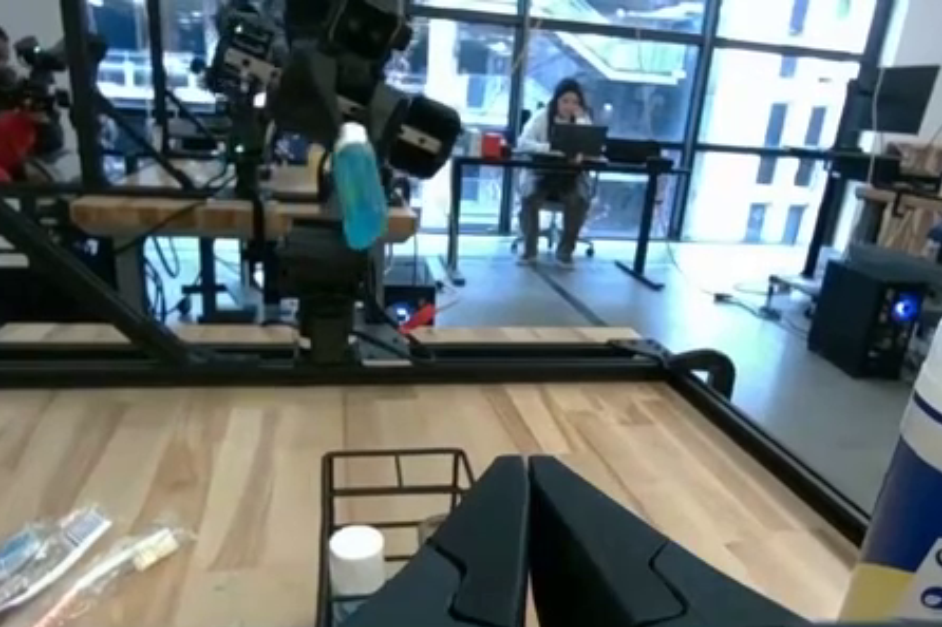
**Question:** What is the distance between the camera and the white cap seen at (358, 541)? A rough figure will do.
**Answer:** 28 cm

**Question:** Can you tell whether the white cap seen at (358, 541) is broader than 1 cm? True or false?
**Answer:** true

